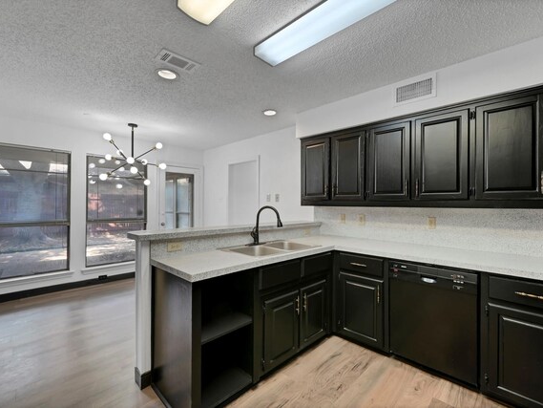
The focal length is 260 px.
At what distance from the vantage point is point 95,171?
476cm

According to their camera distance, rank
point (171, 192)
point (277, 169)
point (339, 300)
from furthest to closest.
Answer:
point (171, 192)
point (277, 169)
point (339, 300)

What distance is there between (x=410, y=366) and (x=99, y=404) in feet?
7.86

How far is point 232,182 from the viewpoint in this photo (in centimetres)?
547

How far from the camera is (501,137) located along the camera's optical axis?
192 centimetres

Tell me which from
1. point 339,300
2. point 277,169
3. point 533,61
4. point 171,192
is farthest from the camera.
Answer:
point 171,192

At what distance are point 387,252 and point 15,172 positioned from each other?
520 centimetres

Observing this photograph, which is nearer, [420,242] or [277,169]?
[420,242]

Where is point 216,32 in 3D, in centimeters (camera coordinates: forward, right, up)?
(185, -39, 122)

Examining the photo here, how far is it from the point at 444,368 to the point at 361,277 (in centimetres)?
90

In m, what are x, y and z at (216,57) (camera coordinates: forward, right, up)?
(2.17, -0.45, 1.22)

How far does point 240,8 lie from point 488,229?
2.67 metres

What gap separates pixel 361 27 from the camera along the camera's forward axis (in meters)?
1.75

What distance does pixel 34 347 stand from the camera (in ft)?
8.46

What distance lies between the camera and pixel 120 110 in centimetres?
348

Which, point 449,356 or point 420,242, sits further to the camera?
point 420,242

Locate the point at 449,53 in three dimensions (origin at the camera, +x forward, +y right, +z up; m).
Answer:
(2.01, 1.44, 1.21)

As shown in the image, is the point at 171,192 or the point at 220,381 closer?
the point at 220,381

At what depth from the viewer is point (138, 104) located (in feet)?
10.7

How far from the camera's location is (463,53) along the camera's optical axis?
6.54ft

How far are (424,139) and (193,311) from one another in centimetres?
238

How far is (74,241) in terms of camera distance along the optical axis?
446 cm

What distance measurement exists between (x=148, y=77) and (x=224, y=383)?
2.76 m
